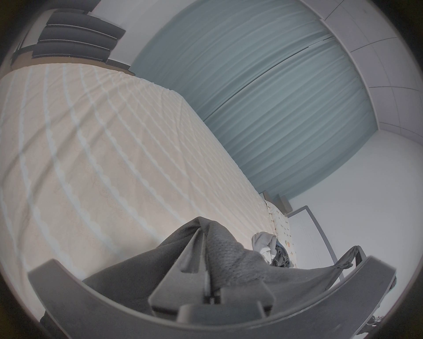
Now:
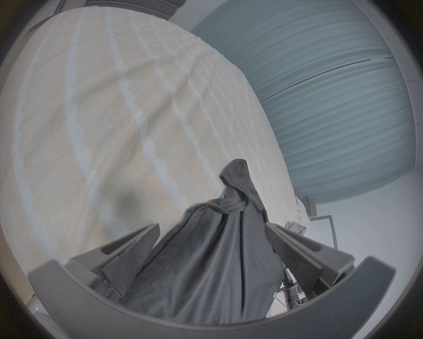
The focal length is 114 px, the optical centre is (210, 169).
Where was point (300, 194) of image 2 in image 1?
[270, 196]
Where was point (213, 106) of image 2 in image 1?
[107, 148]
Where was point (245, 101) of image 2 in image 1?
[171, 125]
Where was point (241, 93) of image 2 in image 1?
[168, 117]
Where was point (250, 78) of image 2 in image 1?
[192, 98]
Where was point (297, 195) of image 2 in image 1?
[267, 198]
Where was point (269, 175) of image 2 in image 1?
[207, 198]
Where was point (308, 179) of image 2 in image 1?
[272, 179]
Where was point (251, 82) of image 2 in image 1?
[193, 102]
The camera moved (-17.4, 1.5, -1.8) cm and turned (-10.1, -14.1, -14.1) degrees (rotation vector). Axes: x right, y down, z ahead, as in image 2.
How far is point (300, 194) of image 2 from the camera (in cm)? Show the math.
Match in image 1: (270, 196)
Lens distortion: too large to triangulate
Depth by eye ≈ 151.6 cm
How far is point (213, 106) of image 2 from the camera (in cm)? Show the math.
Match in image 1: (107, 148)
Lens distortion: too large to triangulate
Depth by eye ≈ 26.6 cm
